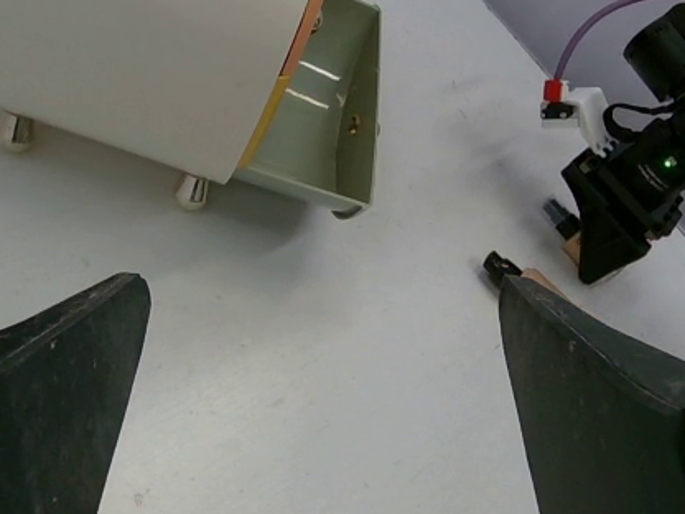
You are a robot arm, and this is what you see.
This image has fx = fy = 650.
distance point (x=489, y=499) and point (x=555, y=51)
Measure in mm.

Roughly 608 millimeters.

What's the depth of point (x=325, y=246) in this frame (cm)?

It's 51.1 centimeters away.

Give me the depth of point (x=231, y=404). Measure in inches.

Close to 16.4 inches.

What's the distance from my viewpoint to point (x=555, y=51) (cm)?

84.0 centimeters, roughly.

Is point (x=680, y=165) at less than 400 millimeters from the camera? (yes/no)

No

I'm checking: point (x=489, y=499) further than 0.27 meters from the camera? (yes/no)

Yes

